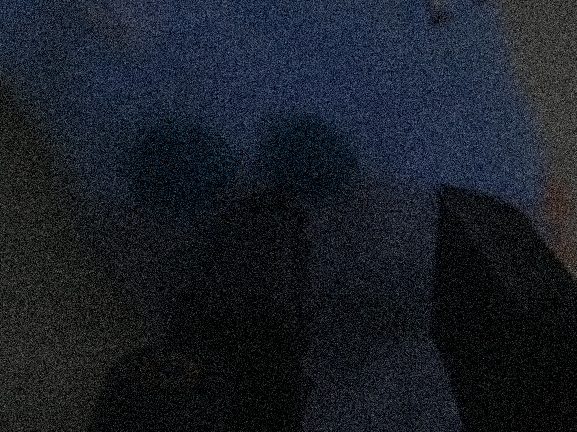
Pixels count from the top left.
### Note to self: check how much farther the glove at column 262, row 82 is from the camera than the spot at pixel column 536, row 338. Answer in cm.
2.3

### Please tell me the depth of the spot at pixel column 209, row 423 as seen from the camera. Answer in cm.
6.2

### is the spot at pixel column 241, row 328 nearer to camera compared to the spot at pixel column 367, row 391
yep

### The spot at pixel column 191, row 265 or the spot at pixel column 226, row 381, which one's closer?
spot at pixel column 226, row 381

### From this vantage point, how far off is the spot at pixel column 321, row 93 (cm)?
9.9

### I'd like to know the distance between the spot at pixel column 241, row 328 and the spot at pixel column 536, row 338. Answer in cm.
2.8

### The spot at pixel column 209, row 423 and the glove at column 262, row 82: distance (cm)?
4.7

